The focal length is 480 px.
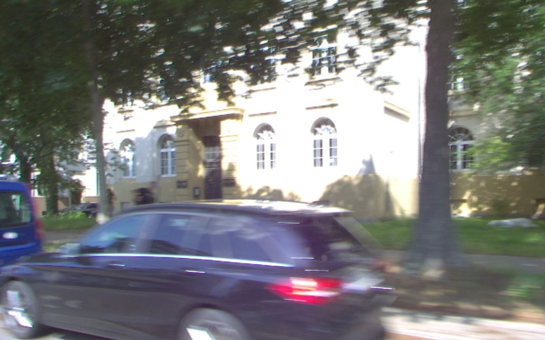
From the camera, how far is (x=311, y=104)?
22.2 m

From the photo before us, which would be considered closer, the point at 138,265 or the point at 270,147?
the point at 138,265

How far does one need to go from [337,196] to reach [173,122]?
10.9m

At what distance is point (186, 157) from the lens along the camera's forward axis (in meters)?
25.9

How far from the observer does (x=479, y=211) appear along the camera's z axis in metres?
23.8

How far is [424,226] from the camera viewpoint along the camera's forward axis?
6.87 m

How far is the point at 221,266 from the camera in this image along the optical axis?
12.3 ft

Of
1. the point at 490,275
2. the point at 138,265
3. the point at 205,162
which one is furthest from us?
the point at 205,162

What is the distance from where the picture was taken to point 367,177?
67.0 feet

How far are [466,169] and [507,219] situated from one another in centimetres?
434

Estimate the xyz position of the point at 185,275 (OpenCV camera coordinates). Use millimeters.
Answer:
(-720, 849, 3968)

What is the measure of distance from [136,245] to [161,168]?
79.6ft

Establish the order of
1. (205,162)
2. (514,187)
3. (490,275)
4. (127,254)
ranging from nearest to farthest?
(127,254) < (490,275) < (514,187) < (205,162)

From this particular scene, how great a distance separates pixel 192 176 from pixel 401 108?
1134 centimetres

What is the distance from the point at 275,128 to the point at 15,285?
18467 mm

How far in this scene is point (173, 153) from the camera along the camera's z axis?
92.1 ft

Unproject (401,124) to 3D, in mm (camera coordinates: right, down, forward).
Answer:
(6551, -2206, 24165)

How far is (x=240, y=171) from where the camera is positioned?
2404cm

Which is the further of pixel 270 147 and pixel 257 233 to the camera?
pixel 270 147

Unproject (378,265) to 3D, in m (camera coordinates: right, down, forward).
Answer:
(0.96, 0.83, 4.24)

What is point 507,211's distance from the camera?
23017 millimetres

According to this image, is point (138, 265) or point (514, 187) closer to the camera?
point (138, 265)

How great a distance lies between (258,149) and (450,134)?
65.4ft
